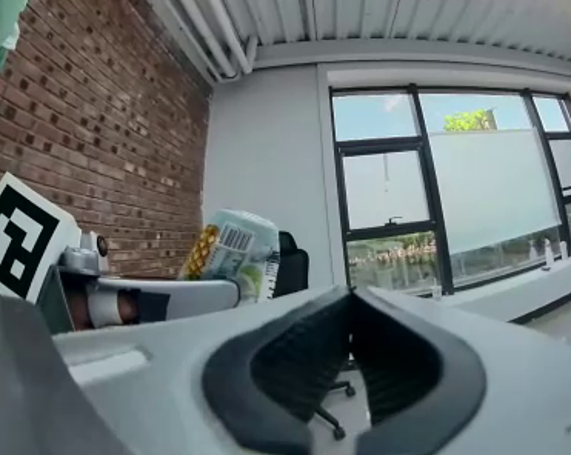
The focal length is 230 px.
Question: Could you figure out which of the surface at (368, 43) and the surface at (220, 257) is farther away?
Answer: the surface at (368, 43)

Question: Could you figure out which of the surface at (148, 231) and the surface at (342, 79) is farther away?
Answer: the surface at (342, 79)

Question: Could you work out the distance between the surface at (247, 171) and the surface at (451, 136)?
Answer: 2.05 meters

Question: Let me know the depth of the surface at (247, 171).
Answer: 1.95 meters

Question: Estimate the distance between the camera and the surface at (303, 136).
Answer: 1.86 meters

Question: Say the depth of the surface at (451, 136).
Answer: 1.84 meters

